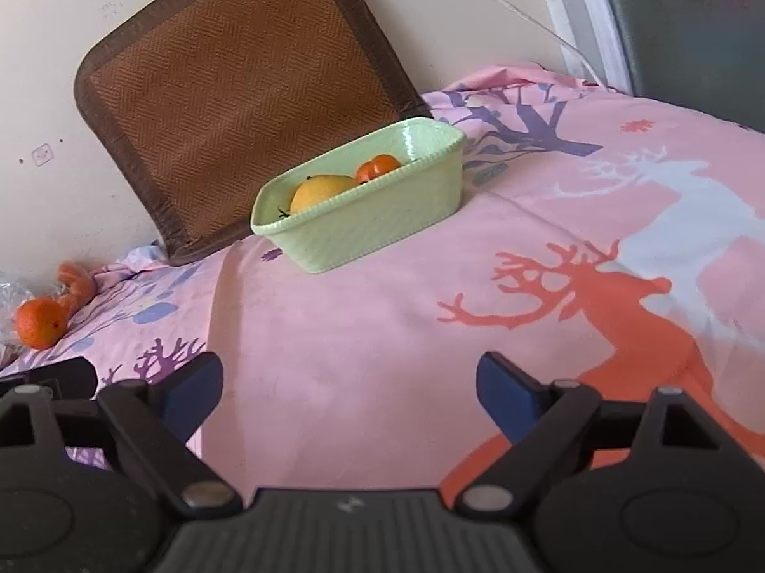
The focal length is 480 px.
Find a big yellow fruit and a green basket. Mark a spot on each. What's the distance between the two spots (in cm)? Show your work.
Big yellow fruit: at (320, 187), depth ~ 34.4 cm
Green basket: at (391, 207), depth ~ 33.3 cm
Offset in the image plane ~ 5.3 cm
Depth offset = 34.4 - 33.3 = 1.1 cm
Distance = sqrt(offset in the image plane**2 + depth offset**2) = sqrt(5.3**2 + 1.1**2) = 5.4 cm
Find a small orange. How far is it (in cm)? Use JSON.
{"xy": [42, 319], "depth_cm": 46.9}
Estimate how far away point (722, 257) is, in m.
0.18
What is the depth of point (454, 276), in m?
0.28
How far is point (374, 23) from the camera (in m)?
0.56
